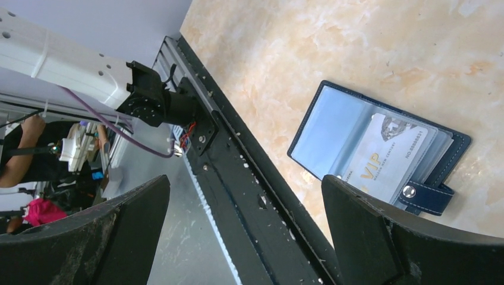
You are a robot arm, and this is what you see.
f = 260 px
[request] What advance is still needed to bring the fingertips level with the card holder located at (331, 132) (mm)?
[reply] ~114 millimeters
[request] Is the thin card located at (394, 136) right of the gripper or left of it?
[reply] Right
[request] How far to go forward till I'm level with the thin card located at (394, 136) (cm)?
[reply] ~7.2 centimeters
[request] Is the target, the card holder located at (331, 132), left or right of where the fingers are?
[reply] Right
